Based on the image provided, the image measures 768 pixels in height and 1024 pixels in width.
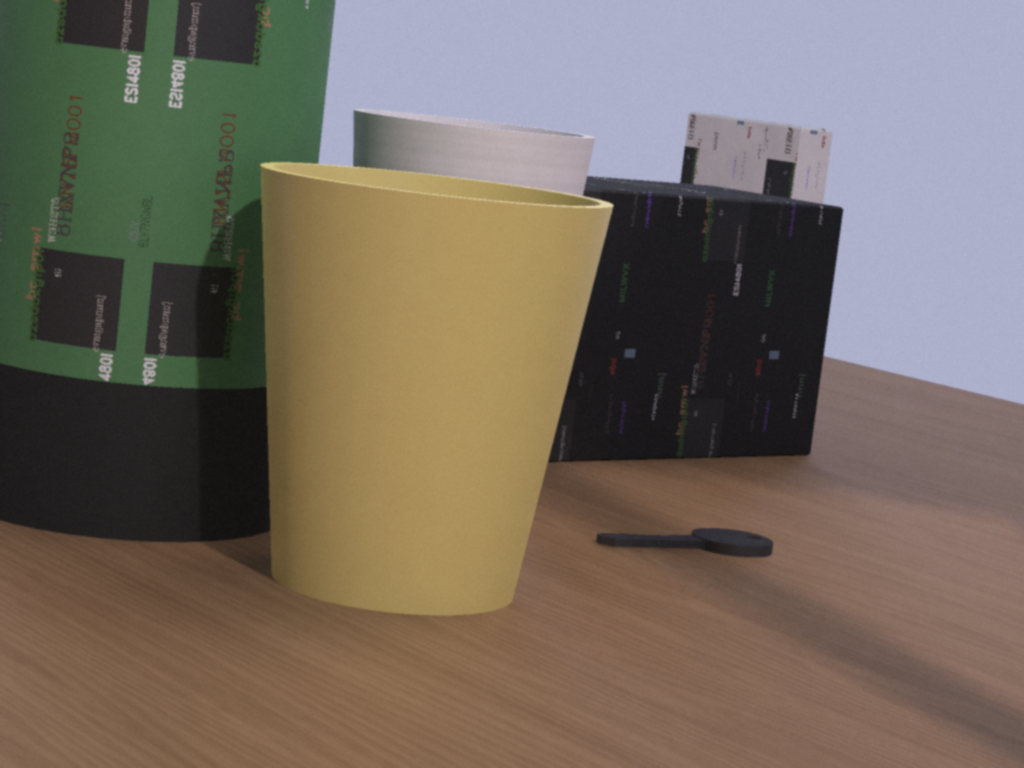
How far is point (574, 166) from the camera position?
0.66 metres

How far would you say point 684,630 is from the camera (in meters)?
0.57

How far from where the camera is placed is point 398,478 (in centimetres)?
54.9

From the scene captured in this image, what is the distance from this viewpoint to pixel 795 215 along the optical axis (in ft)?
2.78

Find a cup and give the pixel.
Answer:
[415,377]

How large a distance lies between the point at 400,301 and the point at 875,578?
0.19 m

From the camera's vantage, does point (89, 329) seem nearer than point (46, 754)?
No

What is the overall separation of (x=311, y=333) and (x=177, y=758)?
0.475 feet

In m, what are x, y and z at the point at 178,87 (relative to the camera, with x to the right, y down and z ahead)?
(-0.082, -0.073, 0.586)

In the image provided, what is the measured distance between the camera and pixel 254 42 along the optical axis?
0.59 metres

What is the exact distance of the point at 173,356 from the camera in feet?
1.96

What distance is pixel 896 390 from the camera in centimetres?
110.5

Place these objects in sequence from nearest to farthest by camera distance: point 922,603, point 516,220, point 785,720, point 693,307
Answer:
point 785,720
point 516,220
point 922,603
point 693,307

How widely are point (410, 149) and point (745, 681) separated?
7.56 inches

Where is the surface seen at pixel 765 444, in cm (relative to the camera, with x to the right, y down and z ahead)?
(9.2, 2.2, 85.8)

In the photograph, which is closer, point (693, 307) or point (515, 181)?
point (515, 181)

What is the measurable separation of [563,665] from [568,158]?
0.18m

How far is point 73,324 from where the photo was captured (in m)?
0.59
